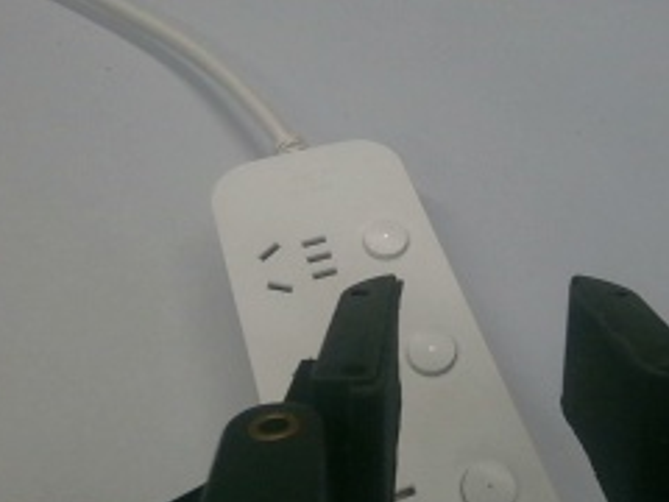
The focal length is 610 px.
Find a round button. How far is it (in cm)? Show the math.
Position in the image: (489, 483)
Edges: (461, 489), (517, 489)
Size in the image = 517 - 461 = 56 px
Real size: about 1.4 cm
Depth = focal length * real size / size in the image = 610 * 1.4 / 56 = 15.2 cm
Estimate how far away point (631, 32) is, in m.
0.31
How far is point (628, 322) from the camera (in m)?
0.09
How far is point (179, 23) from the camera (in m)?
0.29
